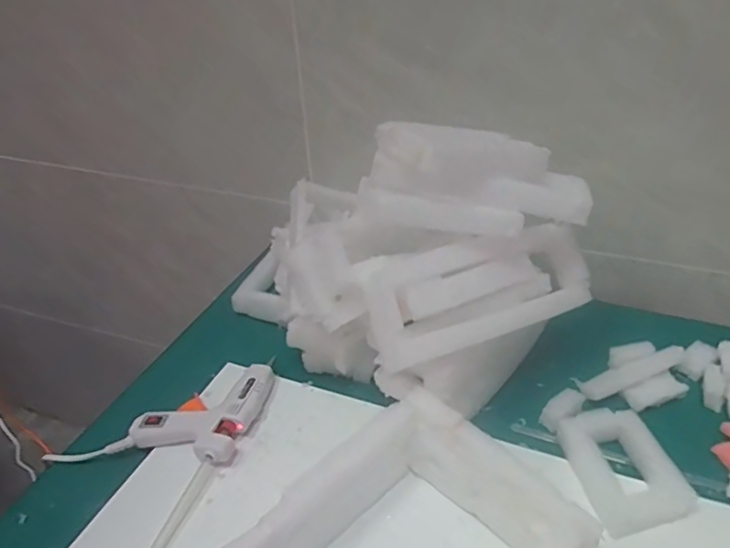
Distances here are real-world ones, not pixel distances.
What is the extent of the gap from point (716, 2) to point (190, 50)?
890mm

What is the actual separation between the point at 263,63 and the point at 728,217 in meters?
0.923

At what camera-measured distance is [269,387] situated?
0.628m

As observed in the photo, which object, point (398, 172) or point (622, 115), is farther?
point (622, 115)

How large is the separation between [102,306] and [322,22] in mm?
970

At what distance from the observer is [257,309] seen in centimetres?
74.4

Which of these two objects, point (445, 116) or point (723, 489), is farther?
point (445, 116)

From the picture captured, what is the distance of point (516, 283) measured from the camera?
56.8 centimetres

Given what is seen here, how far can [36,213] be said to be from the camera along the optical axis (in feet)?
3.928

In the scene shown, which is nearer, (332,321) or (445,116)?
(332,321)

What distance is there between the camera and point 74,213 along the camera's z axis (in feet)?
3.902

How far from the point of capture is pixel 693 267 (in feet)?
2.373

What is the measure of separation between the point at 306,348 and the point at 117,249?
780mm

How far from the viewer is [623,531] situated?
0.481 meters

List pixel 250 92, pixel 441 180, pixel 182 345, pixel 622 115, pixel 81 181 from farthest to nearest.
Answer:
pixel 250 92, pixel 81 181, pixel 182 345, pixel 622 115, pixel 441 180

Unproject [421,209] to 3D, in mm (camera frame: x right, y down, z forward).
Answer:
(50, -57, 504)

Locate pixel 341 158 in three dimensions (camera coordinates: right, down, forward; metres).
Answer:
(-0.032, -0.160, 0.806)

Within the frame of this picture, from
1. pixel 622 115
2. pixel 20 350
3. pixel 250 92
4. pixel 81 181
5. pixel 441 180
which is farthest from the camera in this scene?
pixel 20 350

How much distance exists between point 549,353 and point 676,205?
0.255 m

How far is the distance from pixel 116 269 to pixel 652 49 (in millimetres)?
1140

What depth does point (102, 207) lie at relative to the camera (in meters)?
1.171

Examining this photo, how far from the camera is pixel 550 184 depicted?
551mm

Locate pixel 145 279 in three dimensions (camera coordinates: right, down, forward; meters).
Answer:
(-0.495, 0.012, 1.329)
